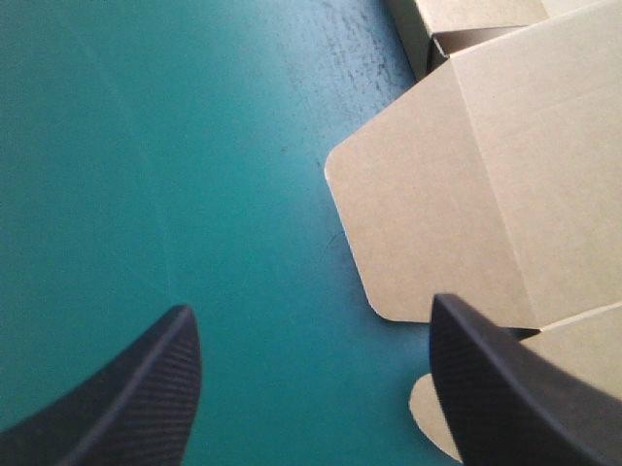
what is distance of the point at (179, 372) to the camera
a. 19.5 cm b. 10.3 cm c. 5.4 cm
b. 10.3 cm
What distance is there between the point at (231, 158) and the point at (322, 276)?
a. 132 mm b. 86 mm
a. 132 mm
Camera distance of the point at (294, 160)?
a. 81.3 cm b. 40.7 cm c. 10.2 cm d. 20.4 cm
b. 40.7 cm
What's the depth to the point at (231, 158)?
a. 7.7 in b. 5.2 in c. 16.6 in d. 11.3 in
c. 16.6 in
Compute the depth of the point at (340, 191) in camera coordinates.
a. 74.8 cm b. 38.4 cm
b. 38.4 cm
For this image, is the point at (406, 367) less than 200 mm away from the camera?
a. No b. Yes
a. No
